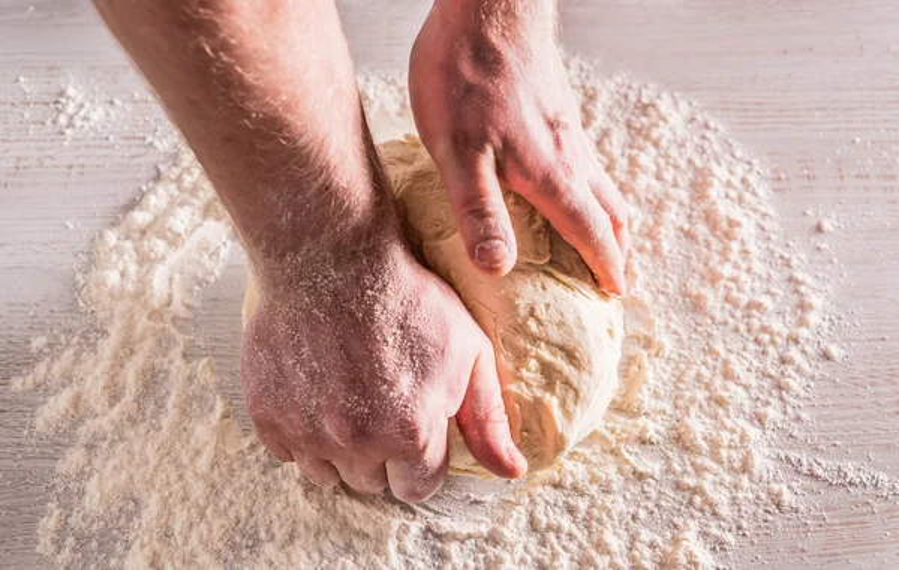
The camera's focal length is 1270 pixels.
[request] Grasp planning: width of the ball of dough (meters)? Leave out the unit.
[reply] 0.185
